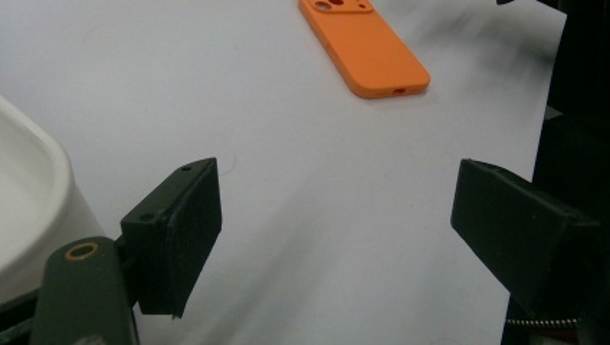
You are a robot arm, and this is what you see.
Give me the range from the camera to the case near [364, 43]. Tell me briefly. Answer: Seen from the camera, the case near [364, 43] lies at a depth of 27.9cm.
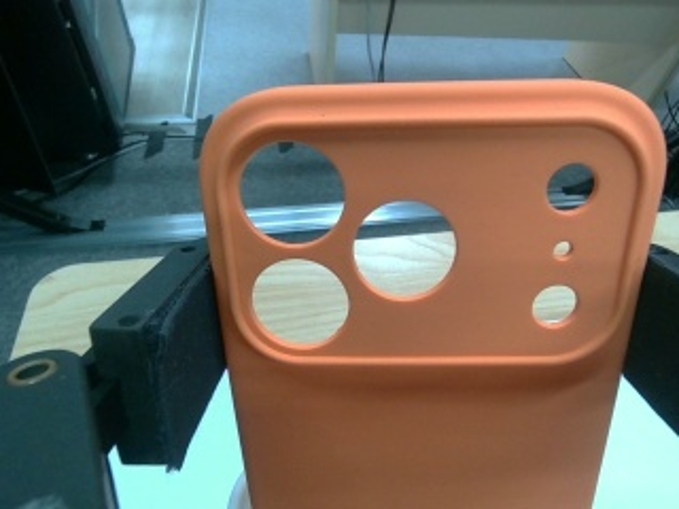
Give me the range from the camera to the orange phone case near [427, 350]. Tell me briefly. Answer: Seen from the camera, the orange phone case near [427, 350] lies at a depth of 7.8cm.
